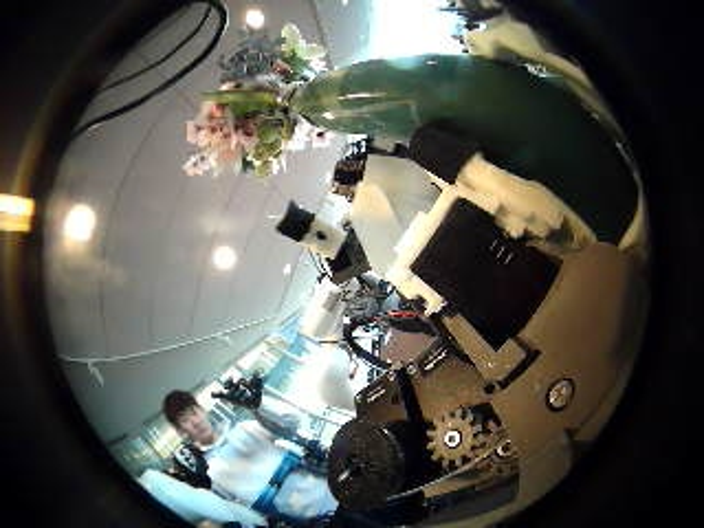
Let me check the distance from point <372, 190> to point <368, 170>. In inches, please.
0.7 inches
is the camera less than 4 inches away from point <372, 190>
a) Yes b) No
b)
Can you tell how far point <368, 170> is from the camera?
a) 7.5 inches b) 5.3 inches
b)
